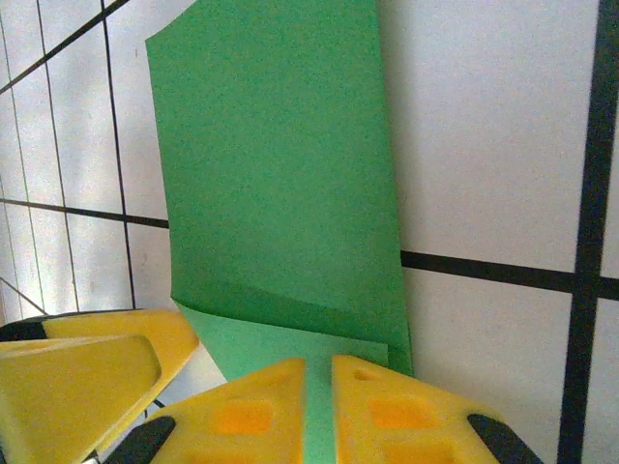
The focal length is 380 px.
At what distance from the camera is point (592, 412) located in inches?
2.84

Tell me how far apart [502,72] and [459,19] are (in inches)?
0.57

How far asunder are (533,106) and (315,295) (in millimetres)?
70

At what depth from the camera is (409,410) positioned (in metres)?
0.071

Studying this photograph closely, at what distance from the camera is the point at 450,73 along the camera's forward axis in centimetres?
8.1

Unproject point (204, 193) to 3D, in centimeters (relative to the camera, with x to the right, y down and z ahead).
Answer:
(-3.8, -1.6, 14.0)

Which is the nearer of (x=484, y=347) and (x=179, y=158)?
(x=484, y=347)

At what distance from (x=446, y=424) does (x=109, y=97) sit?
0.208 m

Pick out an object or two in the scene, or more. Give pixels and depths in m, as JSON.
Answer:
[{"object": "paper", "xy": [271, 164], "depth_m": 0.116}]

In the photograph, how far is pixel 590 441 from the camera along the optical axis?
73mm

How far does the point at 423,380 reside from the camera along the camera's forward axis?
96mm

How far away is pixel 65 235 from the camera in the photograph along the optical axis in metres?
0.275

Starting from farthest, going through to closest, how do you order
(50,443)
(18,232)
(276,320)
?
1. (18,232)
2. (276,320)
3. (50,443)

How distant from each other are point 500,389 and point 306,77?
9.0 centimetres

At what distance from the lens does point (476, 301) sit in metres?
0.084

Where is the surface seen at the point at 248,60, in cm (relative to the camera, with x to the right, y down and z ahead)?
(-1.9, -5.4, 11.7)

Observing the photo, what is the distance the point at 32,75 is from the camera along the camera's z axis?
27.4 centimetres

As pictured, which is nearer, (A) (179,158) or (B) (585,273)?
(B) (585,273)
